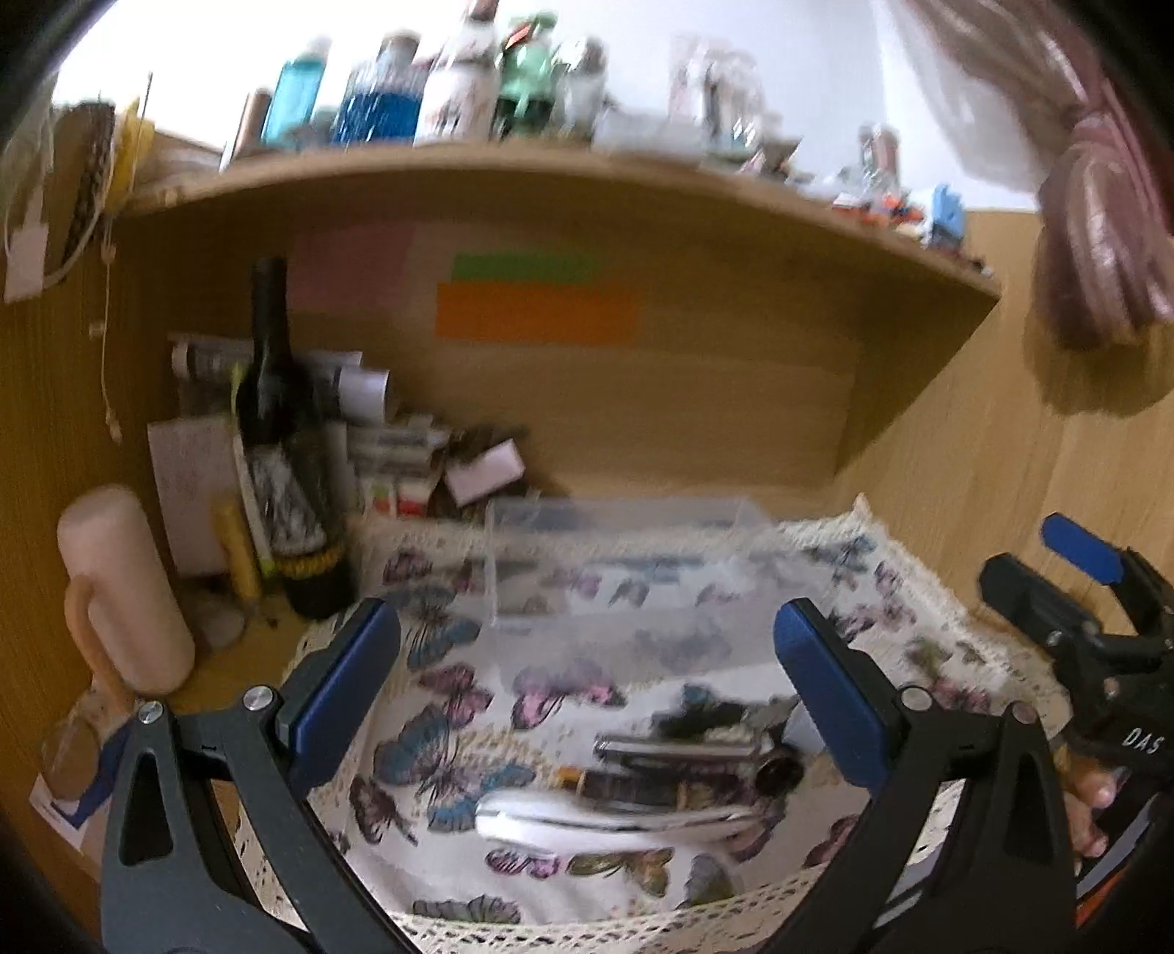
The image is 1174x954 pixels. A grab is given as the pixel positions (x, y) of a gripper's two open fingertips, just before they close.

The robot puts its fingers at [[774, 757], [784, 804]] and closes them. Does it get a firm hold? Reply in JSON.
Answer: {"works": true}

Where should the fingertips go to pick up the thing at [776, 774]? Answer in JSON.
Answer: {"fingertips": [[770, 753], [775, 809]]}

